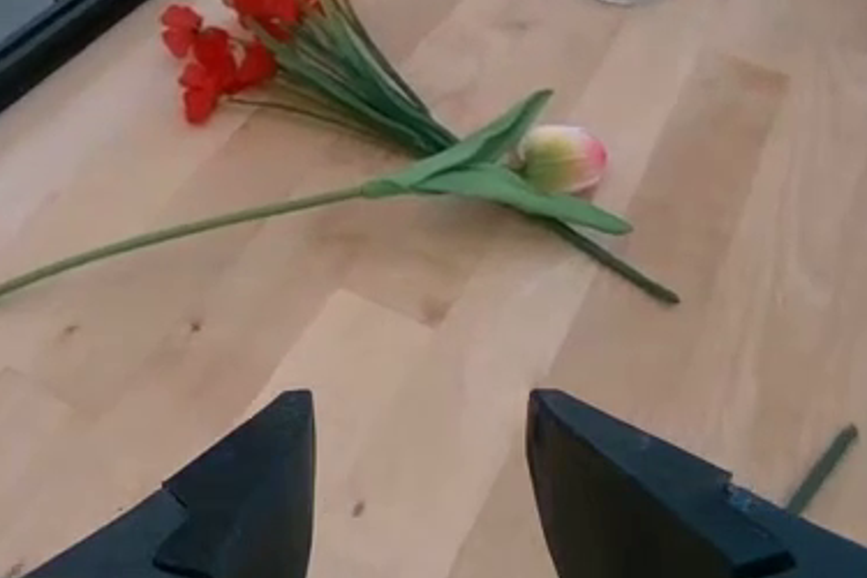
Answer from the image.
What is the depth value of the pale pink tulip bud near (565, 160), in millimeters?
approx. 332 millimeters

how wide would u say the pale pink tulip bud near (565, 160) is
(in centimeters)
approx. 4.2 centimeters

